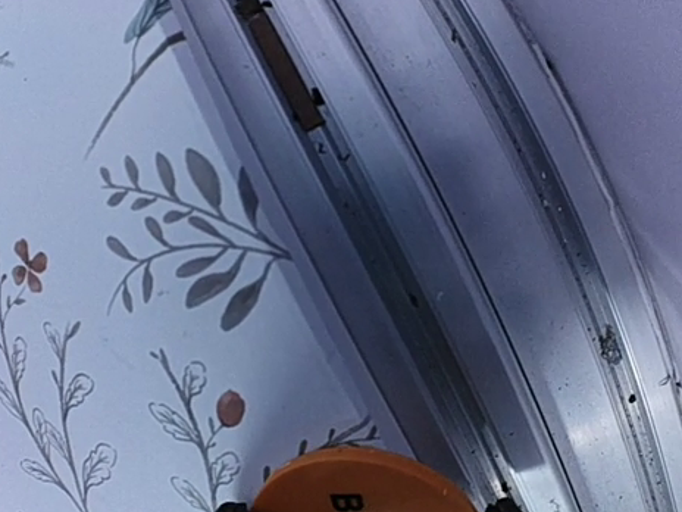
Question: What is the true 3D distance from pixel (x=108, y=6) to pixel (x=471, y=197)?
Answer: 0.094 m.

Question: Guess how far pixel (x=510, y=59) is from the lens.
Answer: 0.115 m.

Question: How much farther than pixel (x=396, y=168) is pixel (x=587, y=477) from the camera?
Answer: 0.030 m.

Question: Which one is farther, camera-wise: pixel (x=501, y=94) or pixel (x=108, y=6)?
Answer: Pixel (x=501, y=94).

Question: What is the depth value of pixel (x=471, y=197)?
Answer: 0.122 m.

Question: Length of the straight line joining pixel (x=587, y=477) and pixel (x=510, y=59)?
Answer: 0.119 m.

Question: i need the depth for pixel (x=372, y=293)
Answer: 0.102 m.

